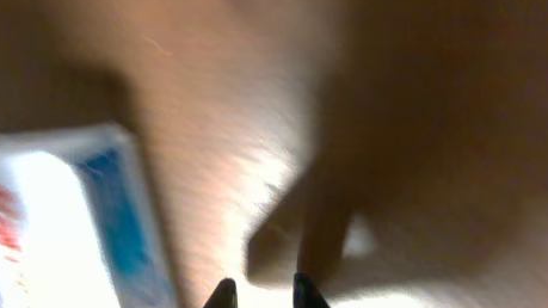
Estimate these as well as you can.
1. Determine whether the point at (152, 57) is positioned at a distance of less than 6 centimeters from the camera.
No
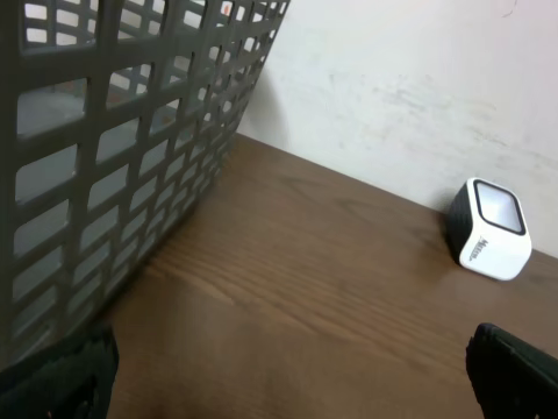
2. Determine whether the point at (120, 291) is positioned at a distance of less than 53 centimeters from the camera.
Yes
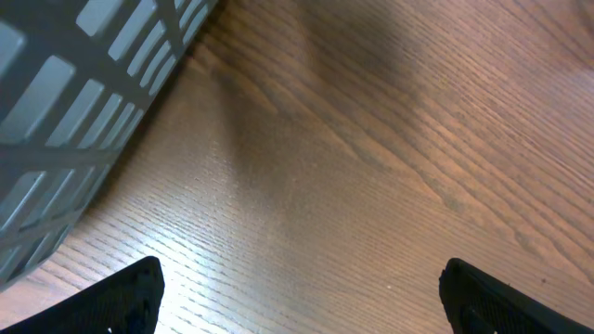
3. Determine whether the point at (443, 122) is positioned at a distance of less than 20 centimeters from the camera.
No
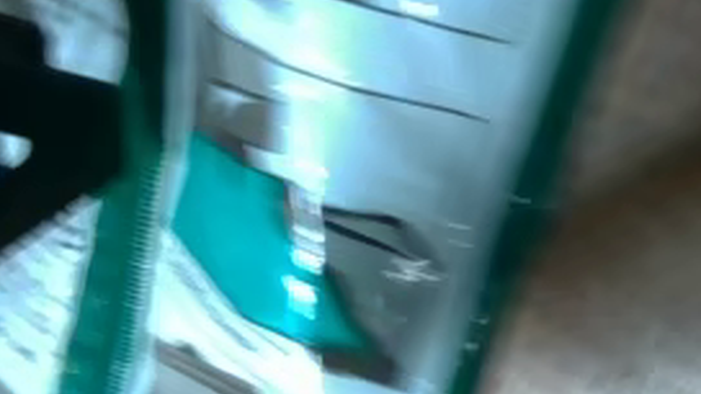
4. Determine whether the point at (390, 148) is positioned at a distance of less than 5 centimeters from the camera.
No
